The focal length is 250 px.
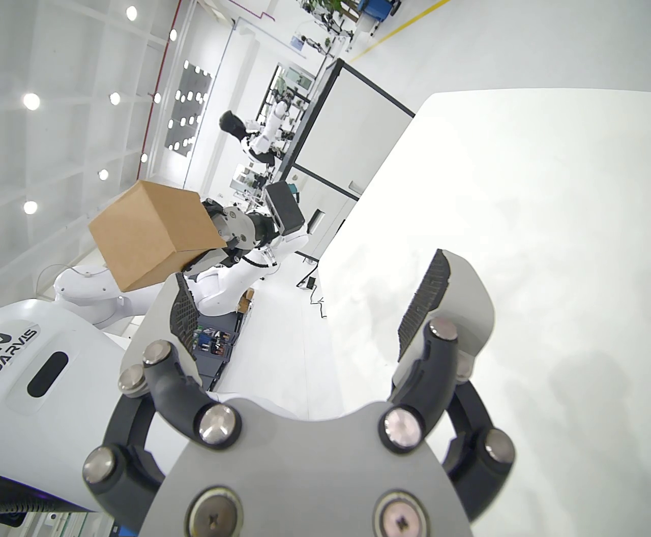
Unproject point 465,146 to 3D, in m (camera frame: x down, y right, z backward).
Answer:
(-0.207, 0.271, -0.420)

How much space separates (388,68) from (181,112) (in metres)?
4.752

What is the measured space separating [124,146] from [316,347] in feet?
20.579

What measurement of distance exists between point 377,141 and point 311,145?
0.816 feet

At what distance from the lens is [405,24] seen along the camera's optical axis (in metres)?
2.957

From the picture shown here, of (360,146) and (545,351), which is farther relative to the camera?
(360,146)

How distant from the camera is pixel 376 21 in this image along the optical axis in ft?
12.546

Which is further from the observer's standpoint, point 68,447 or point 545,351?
point 68,447

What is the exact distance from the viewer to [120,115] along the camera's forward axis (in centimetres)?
486.0

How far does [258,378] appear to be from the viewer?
3.077 m

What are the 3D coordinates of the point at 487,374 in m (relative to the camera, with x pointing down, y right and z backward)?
(0.125, 0.192, -0.258)

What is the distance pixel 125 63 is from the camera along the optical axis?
433.4 centimetres

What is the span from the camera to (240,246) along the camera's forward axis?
0.371m

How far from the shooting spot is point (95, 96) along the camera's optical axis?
4.099 m

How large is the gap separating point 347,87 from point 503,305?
826mm

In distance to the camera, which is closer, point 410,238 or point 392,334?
point 392,334

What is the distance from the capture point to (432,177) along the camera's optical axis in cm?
47.8

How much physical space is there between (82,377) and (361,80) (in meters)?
1.023

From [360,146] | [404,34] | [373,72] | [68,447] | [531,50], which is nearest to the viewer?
[68,447]

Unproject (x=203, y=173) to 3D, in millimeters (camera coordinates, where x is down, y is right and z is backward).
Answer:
(-2198, -2771, -6014)

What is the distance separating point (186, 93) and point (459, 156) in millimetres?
6751

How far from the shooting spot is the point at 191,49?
16.088 feet

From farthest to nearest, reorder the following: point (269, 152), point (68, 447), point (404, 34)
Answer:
point (404, 34)
point (269, 152)
point (68, 447)
